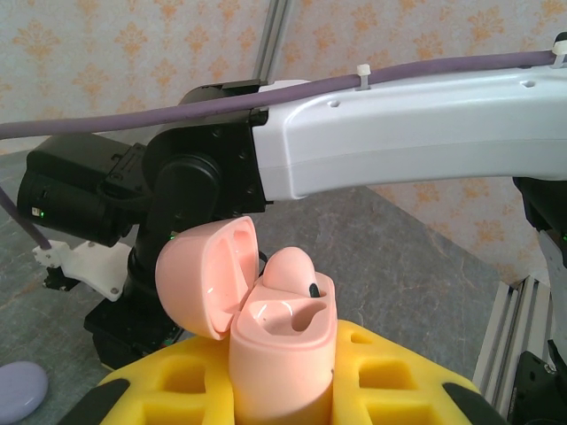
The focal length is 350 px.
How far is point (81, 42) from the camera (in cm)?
52.6
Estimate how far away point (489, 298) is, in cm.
58.4
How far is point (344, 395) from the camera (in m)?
0.058
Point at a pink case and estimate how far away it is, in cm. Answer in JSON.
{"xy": [290, 356], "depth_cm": 5.7}
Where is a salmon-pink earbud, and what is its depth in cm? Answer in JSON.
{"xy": [290, 269], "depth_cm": 8.3}
